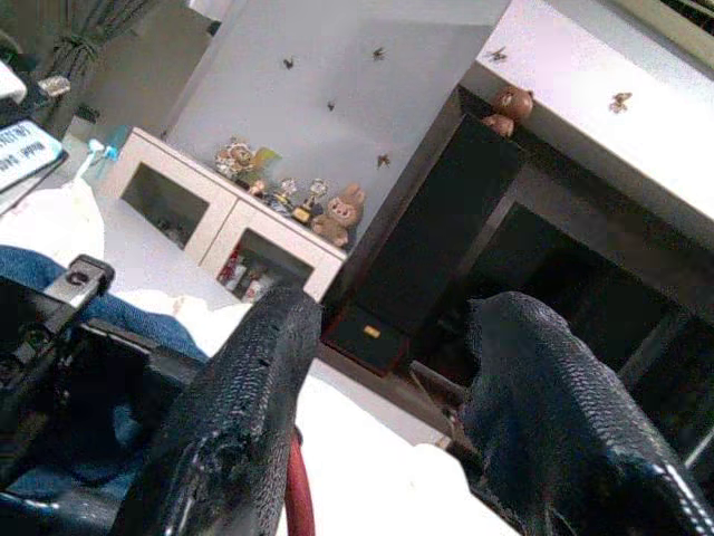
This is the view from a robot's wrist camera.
<question>Give the depth of pixel (557, 408) relative to the camera.</question>
<answer>The depth is 6.6 centimetres.</answer>
<question>Estimate the camera's range to pixel (559, 331).</question>
<answer>Maybe 8.0 centimetres.</answer>
<question>Find the depth of pixel (237, 411).</question>
<answer>Around 6.0 centimetres.</answer>
<question>Need depth of pixel (409, 509) from the camera.</question>
<answer>That's 47.7 centimetres.</answer>
<question>distance from pixel (484, 374) to pixel (409, 509)?</question>
<answer>Around 45.4 centimetres, point to point.</answer>
<question>At what distance from the camera does pixel (484, 374) appear?</question>
<answer>Pixel (484, 374) sits about 9.3 centimetres away.</answer>
